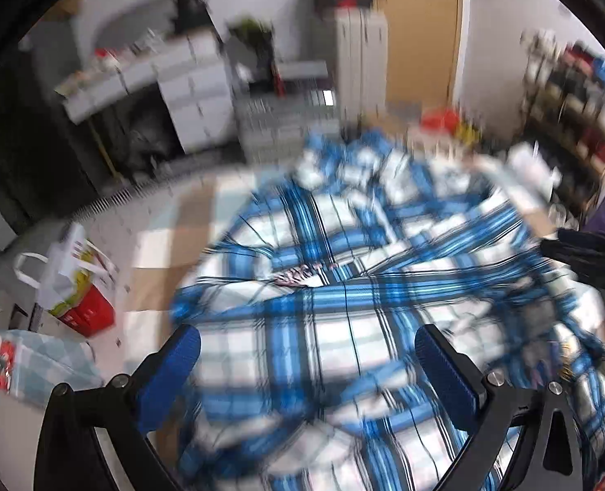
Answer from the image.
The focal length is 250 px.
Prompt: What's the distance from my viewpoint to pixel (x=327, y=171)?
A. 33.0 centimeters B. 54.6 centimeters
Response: A.

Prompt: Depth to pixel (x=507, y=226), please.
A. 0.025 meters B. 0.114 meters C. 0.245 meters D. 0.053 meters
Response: C.

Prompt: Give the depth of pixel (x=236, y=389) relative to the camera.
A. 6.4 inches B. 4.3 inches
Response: A.

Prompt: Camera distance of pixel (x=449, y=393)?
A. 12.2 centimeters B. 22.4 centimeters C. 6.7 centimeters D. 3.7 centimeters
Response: C.

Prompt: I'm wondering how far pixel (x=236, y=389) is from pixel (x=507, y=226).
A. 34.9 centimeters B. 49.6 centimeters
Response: A.

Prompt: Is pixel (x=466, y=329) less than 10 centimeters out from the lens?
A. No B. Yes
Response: A.

